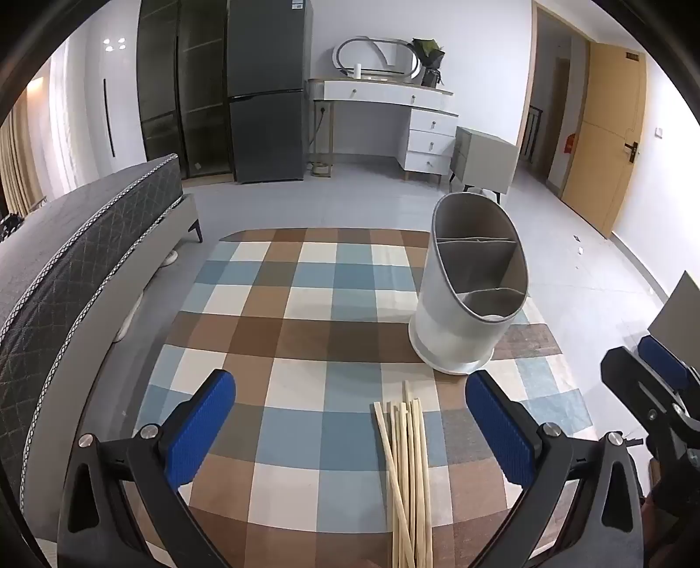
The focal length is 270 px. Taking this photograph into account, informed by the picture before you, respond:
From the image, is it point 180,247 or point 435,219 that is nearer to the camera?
point 435,219

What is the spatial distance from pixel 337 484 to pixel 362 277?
30.2 centimetres

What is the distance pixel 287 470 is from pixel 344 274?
0.980 ft

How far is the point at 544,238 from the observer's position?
4.529 feet

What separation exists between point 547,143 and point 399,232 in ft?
13.568

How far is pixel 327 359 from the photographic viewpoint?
312mm

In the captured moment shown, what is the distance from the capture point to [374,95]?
1343 mm

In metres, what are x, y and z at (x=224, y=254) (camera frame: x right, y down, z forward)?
(-0.231, -0.082, 0.459)

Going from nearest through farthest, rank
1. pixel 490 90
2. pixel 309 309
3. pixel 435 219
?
1. pixel 435 219
2. pixel 309 309
3. pixel 490 90

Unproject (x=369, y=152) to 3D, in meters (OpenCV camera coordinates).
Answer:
(0.170, -1.250, 2.069)

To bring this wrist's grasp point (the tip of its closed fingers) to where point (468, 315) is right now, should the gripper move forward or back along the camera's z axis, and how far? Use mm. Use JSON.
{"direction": "forward", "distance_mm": 94}

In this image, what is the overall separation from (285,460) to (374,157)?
7.609ft

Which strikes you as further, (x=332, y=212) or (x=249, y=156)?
(x=249, y=156)

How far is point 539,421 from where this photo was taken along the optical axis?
9.63 inches

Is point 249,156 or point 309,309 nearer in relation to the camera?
point 309,309

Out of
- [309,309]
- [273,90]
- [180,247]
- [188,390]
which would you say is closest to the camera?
[188,390]

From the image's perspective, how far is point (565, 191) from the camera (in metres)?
2.086

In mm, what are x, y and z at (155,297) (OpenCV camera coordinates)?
(-746, -3, 844)

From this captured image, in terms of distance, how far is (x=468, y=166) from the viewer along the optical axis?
4.912 ft

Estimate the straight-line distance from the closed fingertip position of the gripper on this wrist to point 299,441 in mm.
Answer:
159

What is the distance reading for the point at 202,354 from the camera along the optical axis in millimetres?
302

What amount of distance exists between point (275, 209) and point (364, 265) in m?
1.112

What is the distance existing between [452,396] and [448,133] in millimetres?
1858

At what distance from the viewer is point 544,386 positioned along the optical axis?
0.280 m

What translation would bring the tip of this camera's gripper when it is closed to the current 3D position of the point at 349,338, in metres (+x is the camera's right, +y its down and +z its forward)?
(0.000, 0.016, 0.205)

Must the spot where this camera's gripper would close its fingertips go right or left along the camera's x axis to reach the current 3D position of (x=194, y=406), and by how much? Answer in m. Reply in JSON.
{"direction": "left", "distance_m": 0.053}

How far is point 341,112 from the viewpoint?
5.932 ft
